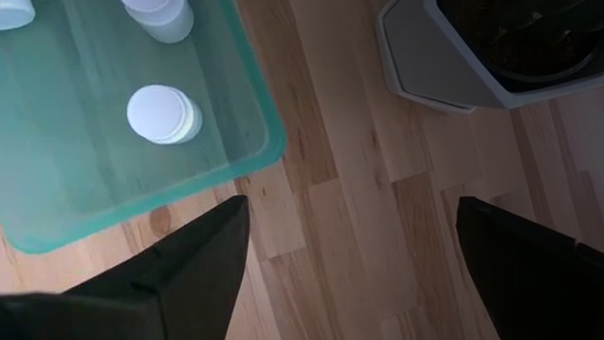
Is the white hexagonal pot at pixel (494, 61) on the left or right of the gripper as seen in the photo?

right

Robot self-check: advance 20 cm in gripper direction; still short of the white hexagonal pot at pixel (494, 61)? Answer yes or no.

no

